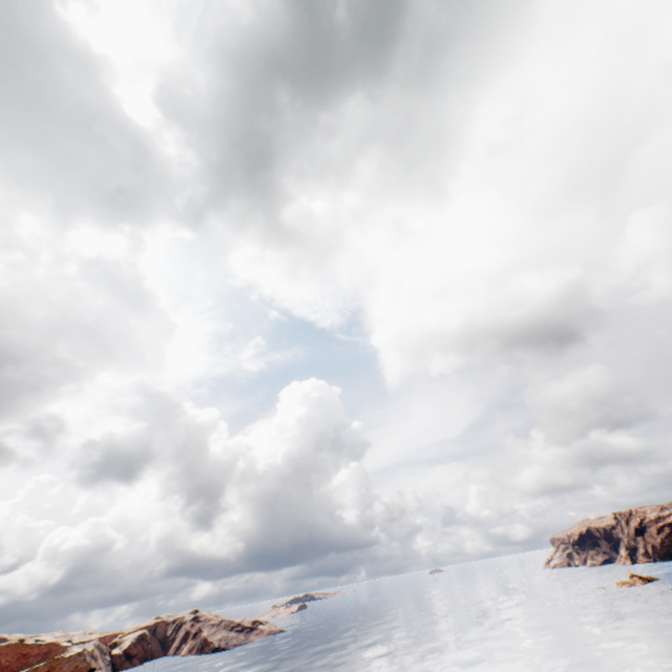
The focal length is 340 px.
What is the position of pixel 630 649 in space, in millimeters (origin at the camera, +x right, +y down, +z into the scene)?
(35747, 38041, 40781)

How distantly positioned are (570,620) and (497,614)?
20769 millimetres

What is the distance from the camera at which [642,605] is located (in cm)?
5956

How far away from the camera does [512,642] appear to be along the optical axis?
173 feet

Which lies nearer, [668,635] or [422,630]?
[668,635]

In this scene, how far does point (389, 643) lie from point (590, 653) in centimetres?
4013

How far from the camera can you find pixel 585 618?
57.8m

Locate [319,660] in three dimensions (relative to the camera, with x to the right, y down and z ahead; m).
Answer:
(-3.11, 62.02, 64.12)

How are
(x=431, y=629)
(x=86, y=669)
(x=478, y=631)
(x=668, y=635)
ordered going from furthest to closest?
(x=86, y=669), (x=431, y=629), (x=478, y=631), (x=668, y=635)

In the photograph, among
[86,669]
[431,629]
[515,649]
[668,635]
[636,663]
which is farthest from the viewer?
[86,669]

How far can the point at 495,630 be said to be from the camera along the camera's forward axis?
6153cm

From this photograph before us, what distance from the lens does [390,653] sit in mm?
59750

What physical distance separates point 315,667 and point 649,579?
79696 millimetres

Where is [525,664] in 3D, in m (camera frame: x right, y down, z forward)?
(23.94, 41.44, 42.44)

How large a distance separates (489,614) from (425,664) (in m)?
37.0

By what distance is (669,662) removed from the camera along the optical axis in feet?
116

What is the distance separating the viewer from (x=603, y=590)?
259 ft

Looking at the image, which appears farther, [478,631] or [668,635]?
[478,631]

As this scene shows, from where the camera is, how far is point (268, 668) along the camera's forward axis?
217 ft

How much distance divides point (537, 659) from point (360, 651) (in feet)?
119

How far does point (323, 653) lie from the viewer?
69375 millimetres

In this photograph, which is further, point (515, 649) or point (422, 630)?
point (422, 630)

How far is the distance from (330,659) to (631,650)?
49.2 meters
